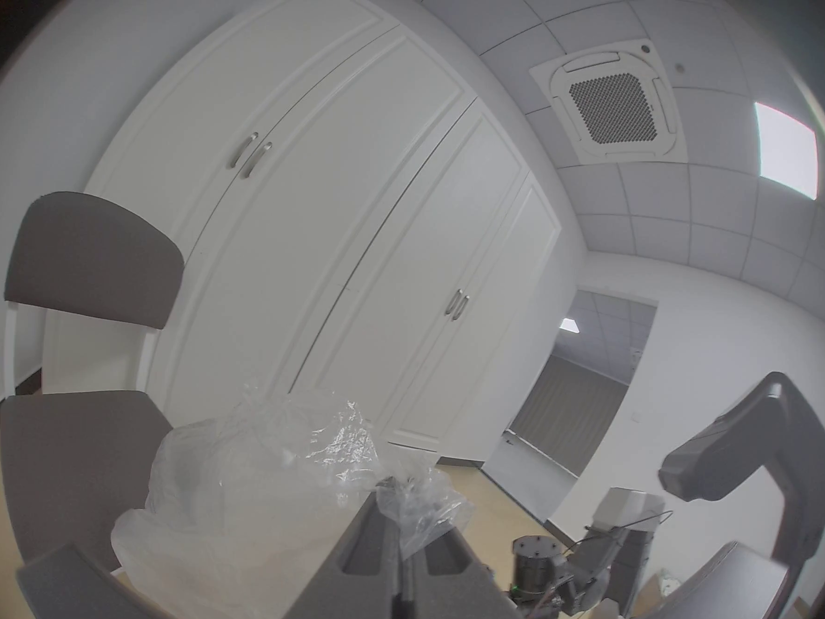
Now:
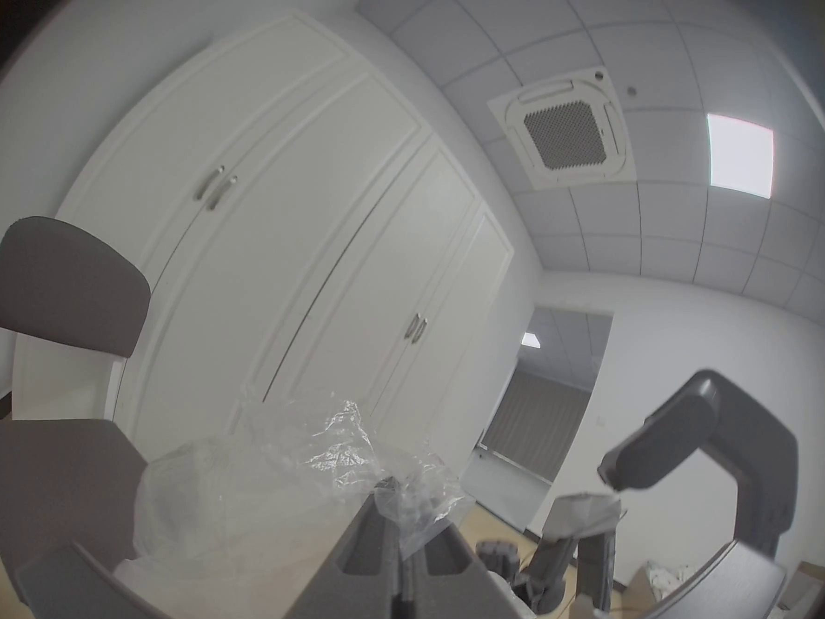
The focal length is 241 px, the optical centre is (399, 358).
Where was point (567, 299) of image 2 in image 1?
[611, 285]
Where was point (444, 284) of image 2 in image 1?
[488, 259]
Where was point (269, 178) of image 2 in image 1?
[305, 144]
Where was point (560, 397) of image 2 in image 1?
[595, 387]
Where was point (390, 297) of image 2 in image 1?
[432, 271]
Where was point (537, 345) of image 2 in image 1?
[576, 330]
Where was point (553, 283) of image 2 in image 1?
[597, 266]
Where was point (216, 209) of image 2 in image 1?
[250, 177]
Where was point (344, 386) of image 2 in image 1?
[380, 361]
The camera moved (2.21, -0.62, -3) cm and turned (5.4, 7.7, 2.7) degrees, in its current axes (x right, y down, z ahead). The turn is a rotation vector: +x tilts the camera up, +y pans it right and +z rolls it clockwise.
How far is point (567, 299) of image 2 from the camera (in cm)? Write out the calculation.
Same point in image 1: (611, 285)
Lens distortion: too large to triangulate
Depth by eye ≈ 244.1 cm
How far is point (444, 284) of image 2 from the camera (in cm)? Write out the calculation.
Same point in image 1: (488, 259)
Lens distortion: small
With the camera's turn undone = (488, 259) rotated by (-5.4, -7.7, -2.7) degrees = (447, 285)
Parallax in x = 447 − 444 = 3 px, too small to triangulate
Depth by eye ≈ 97.7 cm
